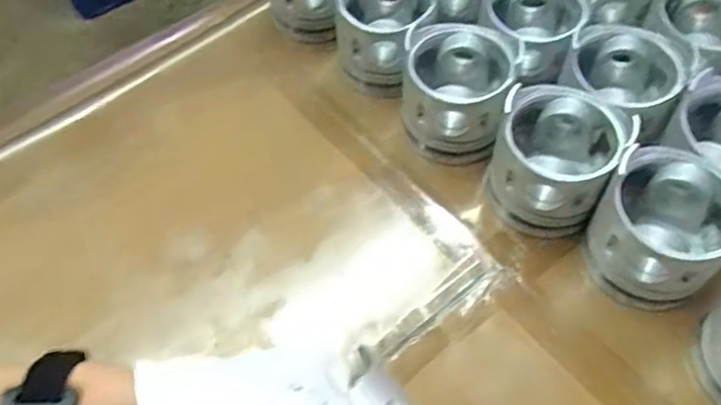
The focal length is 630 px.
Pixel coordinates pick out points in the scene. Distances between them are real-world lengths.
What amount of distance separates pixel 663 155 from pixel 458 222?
183 millimetres

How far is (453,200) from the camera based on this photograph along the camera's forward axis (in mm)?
624

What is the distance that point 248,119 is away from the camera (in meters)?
0.68

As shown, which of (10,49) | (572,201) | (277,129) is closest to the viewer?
(572,201)

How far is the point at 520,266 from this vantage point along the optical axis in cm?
57.6

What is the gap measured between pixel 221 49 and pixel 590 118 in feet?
1.38

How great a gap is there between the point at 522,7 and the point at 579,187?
257 mm

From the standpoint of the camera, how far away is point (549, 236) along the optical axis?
58.8 cm

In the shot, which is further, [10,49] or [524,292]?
[10,49]

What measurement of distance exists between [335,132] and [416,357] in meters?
0.26

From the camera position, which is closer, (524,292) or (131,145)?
(524,292)

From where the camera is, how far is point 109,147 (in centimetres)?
62.9

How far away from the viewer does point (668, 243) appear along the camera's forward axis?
0.49m

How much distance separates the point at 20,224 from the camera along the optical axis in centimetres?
60.7

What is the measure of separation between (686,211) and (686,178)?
0.03 metres

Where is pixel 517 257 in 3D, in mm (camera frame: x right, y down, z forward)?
(142, 50, 578)

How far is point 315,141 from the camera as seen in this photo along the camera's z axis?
66.6cm

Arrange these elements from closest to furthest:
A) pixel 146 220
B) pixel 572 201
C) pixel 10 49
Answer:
pixel 572 201 → pixel 146 220 → pixel 10 49

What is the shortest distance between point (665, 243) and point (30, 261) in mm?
552

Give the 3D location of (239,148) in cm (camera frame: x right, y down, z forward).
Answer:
(-12.5, -5.5, 65.2)

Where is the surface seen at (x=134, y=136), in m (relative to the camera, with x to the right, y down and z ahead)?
(-0.230, -0.067, 0.640)

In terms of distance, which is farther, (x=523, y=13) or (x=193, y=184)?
(x=523, y=13)

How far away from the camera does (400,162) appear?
25.29 inches
